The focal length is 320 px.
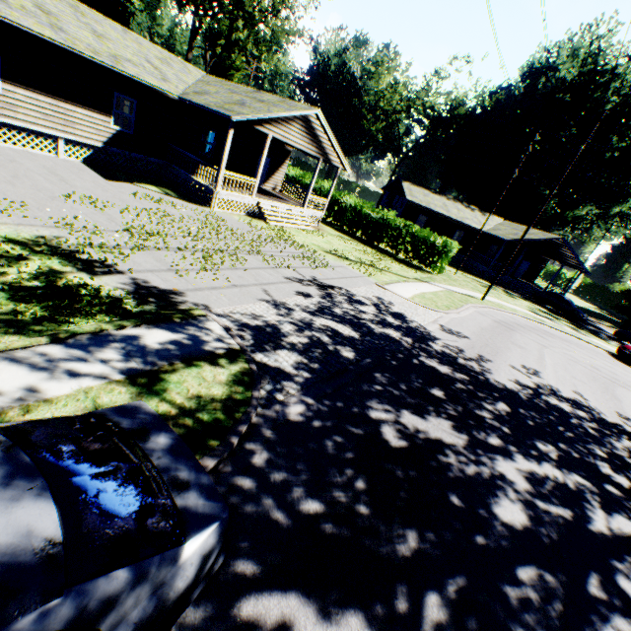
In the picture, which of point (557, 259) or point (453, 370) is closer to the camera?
point (453, 370)

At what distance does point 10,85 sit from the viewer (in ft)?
41.1

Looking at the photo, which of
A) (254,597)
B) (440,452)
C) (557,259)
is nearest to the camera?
(254,597)

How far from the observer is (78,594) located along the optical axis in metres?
1.70

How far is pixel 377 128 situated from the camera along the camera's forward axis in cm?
4841

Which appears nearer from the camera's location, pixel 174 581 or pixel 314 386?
pixel 174 581

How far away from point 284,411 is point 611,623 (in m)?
5.40

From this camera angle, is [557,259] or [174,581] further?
[557,259]

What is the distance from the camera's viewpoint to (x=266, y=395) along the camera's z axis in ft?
18.9

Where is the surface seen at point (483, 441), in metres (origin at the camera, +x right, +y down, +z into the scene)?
(3.75, 2.80, 7.03)

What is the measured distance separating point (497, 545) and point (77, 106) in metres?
21.1

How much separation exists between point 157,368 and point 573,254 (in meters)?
41.7

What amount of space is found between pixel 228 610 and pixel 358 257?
1811 cm

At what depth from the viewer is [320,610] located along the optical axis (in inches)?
129

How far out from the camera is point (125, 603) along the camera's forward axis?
6.30ft

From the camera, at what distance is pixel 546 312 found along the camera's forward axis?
1164 inches

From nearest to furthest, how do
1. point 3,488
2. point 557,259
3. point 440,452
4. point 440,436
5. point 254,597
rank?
point 3,488, point 254,597, point 440,452, point 440,436, point 557,259

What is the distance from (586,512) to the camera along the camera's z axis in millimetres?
6195

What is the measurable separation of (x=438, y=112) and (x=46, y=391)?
53.3m

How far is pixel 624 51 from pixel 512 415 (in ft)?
173

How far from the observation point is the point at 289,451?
16.0 ft

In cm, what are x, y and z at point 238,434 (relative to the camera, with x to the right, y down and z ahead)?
(-115, 177, 469)

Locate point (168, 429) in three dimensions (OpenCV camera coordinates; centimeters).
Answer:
(-146, 113, 313)
